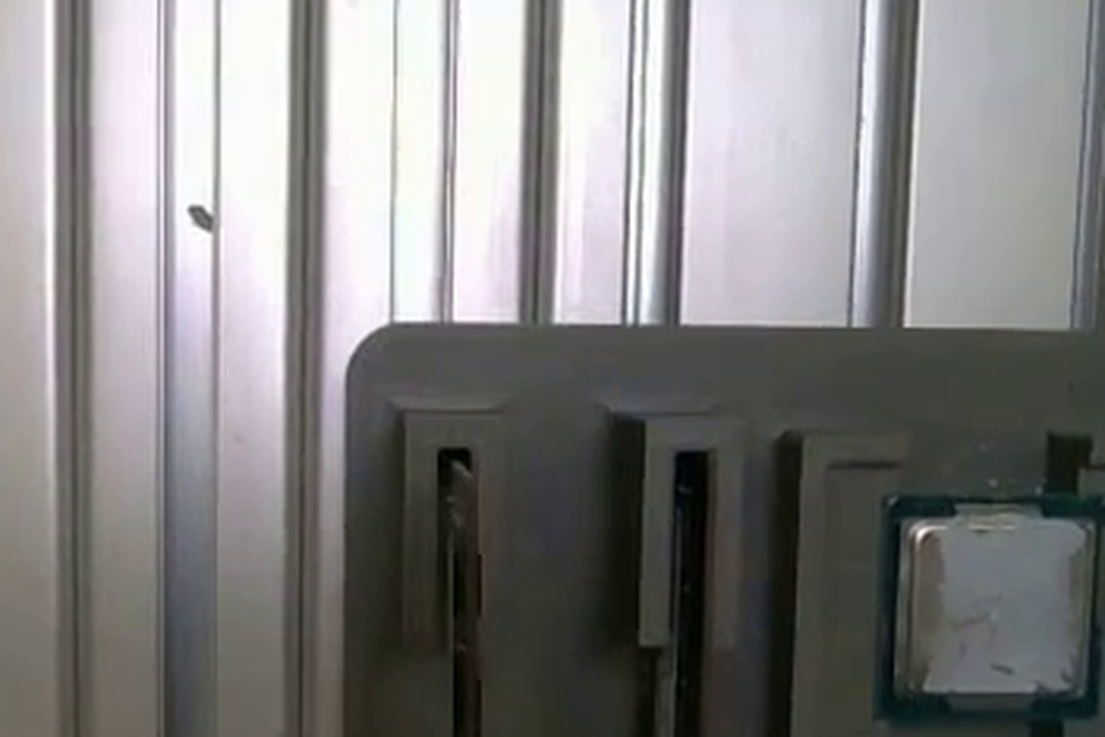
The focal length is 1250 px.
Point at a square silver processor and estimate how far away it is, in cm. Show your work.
Location: (993, 612)
Opposite edges: (894, 603), (1092, 610)
Span in pixels = sqrt((1092 - 894)**2 + (610 - 603)**2) = 198 px
Physical span ~ 3.3 cm
Distance from the camera = focal length * physical span / span in pixels = 1250 * 3.3 / 198 = 20.8 cm
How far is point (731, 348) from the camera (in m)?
0.207
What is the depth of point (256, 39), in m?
0.210
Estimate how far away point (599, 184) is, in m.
0.212
